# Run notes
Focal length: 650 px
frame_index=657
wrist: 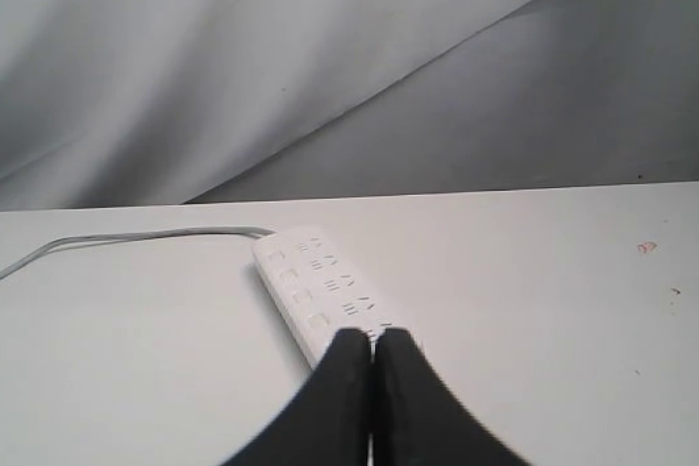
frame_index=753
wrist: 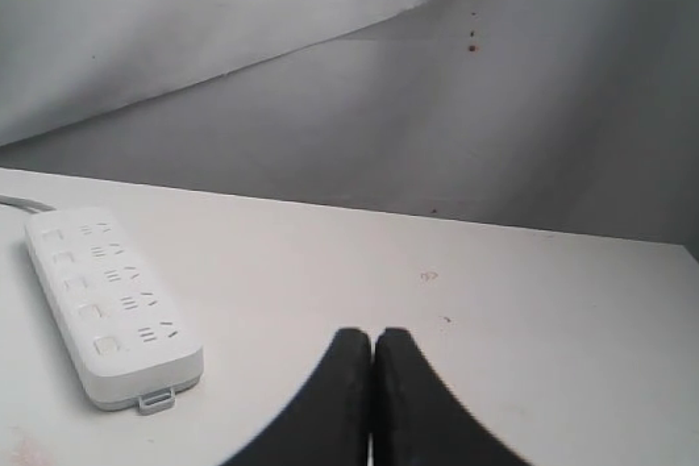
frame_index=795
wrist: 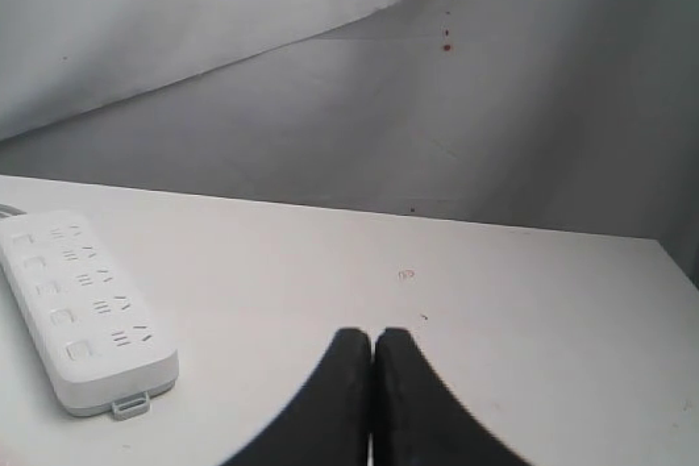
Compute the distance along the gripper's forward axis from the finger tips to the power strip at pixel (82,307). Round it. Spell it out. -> Thirty centimetres.
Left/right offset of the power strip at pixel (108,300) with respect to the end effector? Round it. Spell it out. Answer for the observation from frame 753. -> Left eighteen centimetres.
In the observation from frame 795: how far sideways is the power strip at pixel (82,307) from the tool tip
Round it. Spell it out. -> Left nineteen centimetres.
